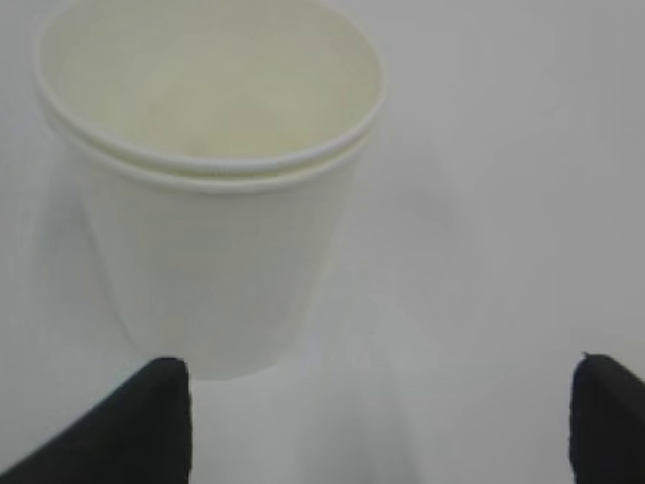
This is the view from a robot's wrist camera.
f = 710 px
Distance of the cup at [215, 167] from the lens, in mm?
133
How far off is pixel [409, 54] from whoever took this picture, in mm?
332
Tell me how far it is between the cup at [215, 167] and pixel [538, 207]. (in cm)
16.9
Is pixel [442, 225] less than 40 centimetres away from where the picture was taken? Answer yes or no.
Yes
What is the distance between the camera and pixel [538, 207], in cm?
26.8
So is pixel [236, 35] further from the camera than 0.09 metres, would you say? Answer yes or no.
Yes
